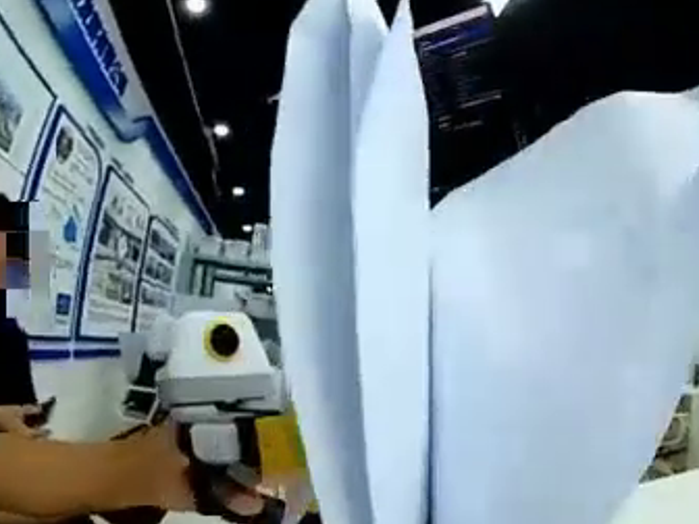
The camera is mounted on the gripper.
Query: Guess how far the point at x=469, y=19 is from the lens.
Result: Around 0.677 meters.
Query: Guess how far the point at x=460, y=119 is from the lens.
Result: Around 0.728 meters.
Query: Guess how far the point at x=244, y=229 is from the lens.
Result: Around 5.567 meters.
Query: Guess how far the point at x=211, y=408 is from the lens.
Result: Around 0.252 meters.
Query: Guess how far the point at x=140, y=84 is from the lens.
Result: Around 2.690 meters.
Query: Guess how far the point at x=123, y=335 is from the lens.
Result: Around 2.883 meters.
